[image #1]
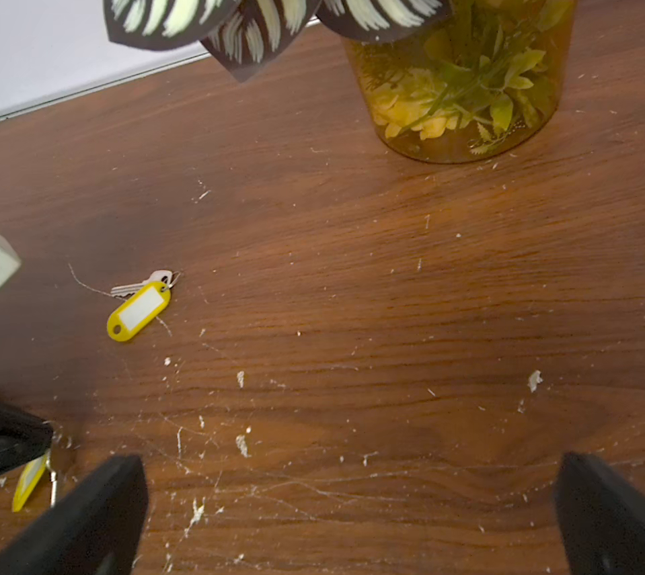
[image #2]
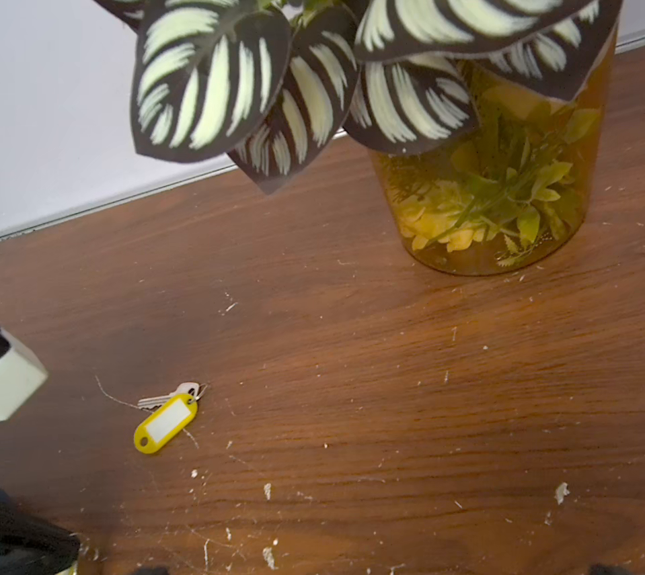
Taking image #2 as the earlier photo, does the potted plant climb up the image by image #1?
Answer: yes
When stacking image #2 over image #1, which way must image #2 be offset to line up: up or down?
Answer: up
